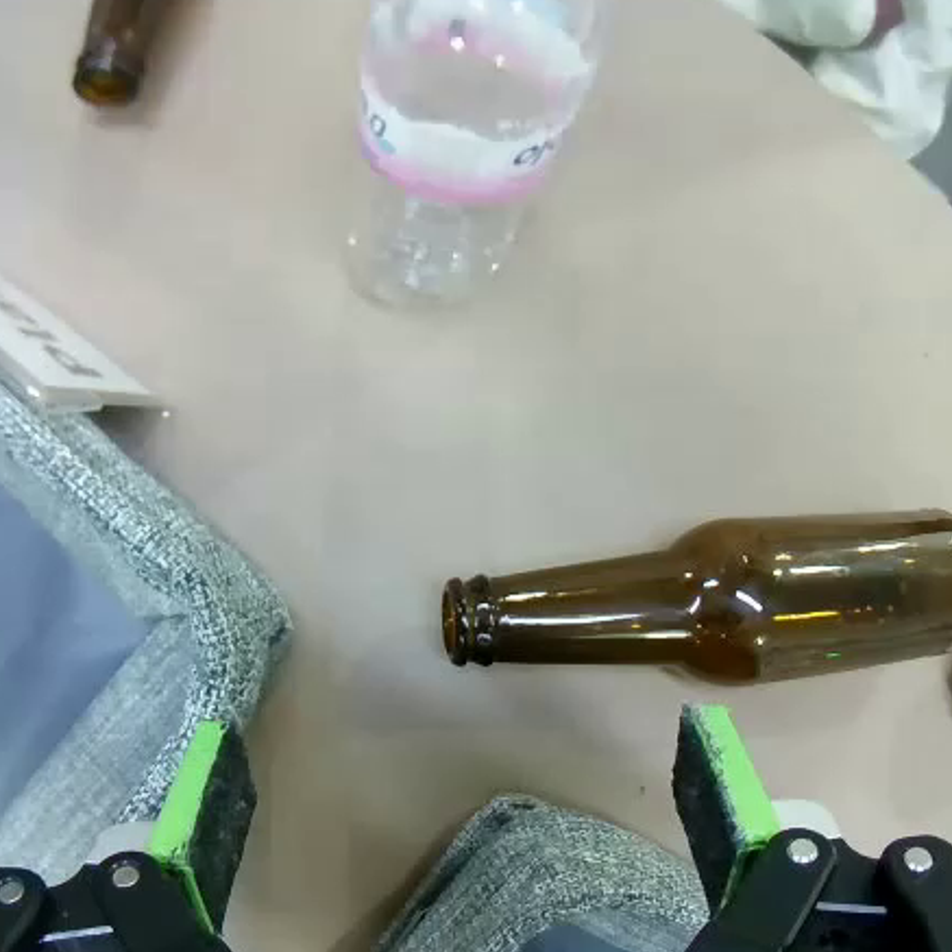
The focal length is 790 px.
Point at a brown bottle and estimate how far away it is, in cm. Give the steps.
Location: (757, 600)
Opposite edges: (712, 522), (718, 681)
Size in the image = sqrt((718 - 712)^2 + (681 - 522)^2) = 159 px
Physical size: about 5.0 cm
Depth = focal length * physical size / size in the image = 790 * 5.0 / 159 = 24.8 cm
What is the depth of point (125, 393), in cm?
22.8
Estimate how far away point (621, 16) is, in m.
0.30
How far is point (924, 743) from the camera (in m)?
0.28
